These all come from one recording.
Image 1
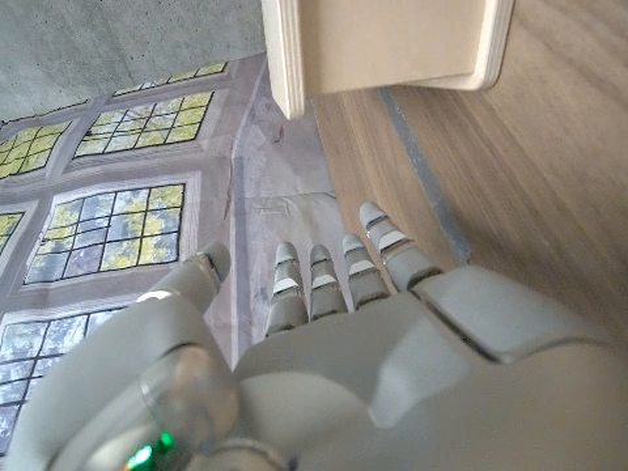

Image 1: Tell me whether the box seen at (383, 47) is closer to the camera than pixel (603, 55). No
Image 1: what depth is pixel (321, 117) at Approximately 59.9 centimetres
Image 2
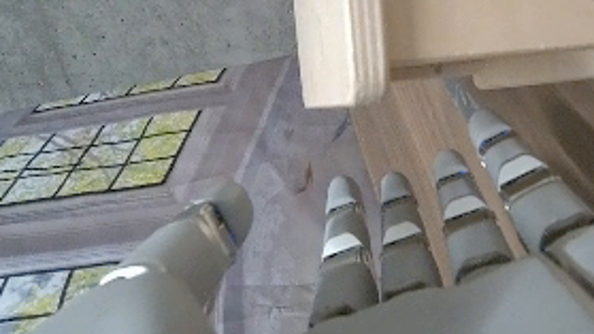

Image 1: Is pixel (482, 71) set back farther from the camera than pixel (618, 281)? Yes
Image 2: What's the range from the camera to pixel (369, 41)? Approximately 11.1 centimetres
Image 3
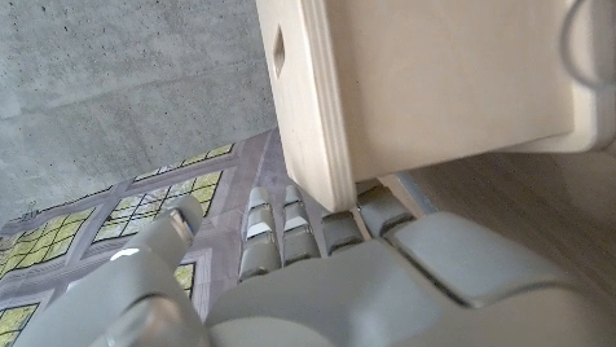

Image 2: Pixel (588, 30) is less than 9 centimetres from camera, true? No
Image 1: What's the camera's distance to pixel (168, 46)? Approximately 83.0 centimetres
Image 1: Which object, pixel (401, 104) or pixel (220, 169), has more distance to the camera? Pixel (220, 169)
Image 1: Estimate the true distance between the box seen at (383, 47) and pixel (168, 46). Approximately 93.2 centimetres
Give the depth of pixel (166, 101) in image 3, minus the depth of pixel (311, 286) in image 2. 33.6 centimetres
